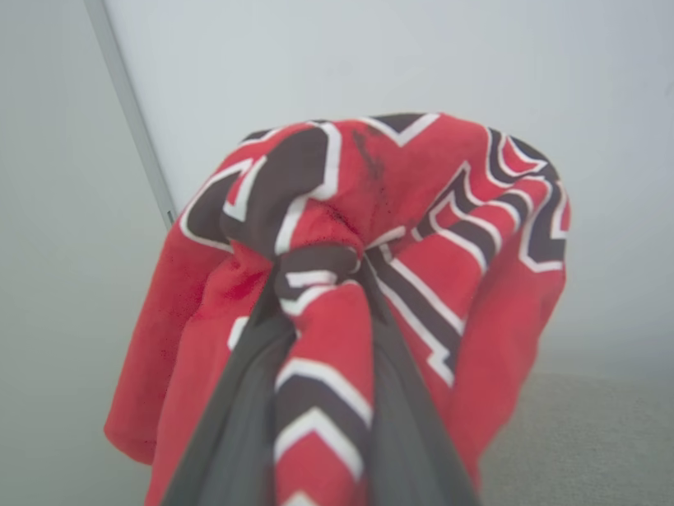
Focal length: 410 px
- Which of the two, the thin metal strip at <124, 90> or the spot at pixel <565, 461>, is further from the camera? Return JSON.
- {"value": "thin metal strip at <124, 90>"}
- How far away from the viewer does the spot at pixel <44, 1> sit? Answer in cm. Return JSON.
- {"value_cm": 42.8}
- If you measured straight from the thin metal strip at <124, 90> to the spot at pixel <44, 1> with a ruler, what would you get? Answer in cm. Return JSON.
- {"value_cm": 13.0}
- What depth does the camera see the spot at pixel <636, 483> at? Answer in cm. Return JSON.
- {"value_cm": 31.2}
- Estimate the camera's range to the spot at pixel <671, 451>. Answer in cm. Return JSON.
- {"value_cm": 33.3}
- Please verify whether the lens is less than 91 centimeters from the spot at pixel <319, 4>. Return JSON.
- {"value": true}
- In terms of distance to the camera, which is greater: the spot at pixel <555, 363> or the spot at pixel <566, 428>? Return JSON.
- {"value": "spot at pixel <555, 363>"}
